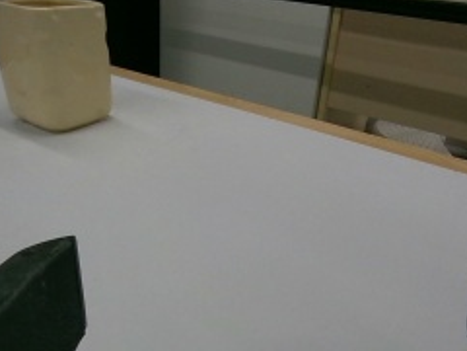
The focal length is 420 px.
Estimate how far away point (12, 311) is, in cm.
6.0
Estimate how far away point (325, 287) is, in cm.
24.0
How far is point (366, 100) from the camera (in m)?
1.46
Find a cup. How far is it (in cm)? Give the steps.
Location: (49, 28)
Opposite edges: (0, 67), (107, 57)
Apparent size = sqrt((107 - 0)^2 + (67 - 57)^2) = 107 px
True size ≈ 9.8 cm
Depth = focal length * true size / apparent size = 420 * 9.8 / 107 = 38.5 cm
